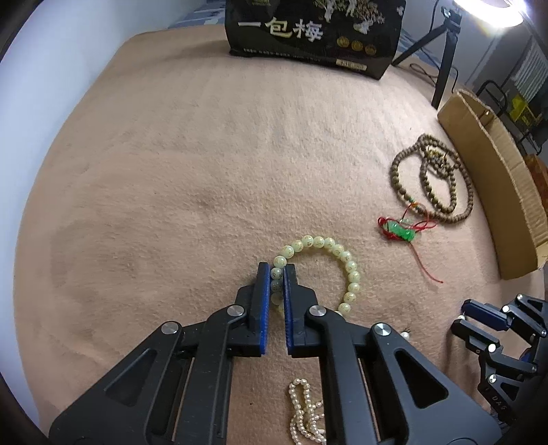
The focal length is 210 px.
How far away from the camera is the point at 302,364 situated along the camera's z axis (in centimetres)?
10.8

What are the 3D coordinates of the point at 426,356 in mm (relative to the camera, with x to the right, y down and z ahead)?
(122, 113, 108)

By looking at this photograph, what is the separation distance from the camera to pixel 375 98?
0.706 ft

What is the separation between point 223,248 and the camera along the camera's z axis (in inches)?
5.19

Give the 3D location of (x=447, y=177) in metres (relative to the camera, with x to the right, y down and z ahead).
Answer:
(0.195, -0.043, 0.175)

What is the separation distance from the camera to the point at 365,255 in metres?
0.137

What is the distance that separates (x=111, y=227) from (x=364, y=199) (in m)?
0.199

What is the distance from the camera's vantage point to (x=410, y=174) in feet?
0.555

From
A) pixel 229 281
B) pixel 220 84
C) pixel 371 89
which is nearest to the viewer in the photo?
pixel 229 281

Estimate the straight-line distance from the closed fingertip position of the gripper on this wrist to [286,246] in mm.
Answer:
17

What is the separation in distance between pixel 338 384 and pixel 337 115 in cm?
21.5

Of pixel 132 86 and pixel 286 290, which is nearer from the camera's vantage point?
pixel 286 290

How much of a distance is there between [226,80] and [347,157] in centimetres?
16.1

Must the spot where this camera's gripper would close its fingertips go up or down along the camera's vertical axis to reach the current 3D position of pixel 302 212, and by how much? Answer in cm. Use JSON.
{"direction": "up", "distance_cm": 3.7}

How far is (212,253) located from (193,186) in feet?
0.171

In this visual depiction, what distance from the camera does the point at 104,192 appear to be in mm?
137

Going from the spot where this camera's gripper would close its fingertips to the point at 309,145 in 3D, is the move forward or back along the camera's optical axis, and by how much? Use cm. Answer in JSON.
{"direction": "forward", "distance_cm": 3.9}

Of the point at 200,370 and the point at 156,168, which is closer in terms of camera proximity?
the point at 200,370

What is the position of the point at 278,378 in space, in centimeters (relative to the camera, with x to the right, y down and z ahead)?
(0.2, 10.2, 10.3)

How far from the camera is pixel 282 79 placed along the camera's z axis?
209mm

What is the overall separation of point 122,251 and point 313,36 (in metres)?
0.318

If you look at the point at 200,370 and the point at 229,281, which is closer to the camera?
the point at 200,370

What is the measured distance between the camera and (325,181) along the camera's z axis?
157 mm

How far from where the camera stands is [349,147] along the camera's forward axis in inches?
6.84

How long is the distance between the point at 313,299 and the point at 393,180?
0.431 ft

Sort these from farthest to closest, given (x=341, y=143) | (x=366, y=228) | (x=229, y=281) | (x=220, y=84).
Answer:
(x=220, y=84) → (x=341, y=143) → (x=366, y=228) → (x=229, y=281)

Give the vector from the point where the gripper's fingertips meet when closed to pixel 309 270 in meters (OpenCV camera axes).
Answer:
(0.022, 0.000, 0.000)
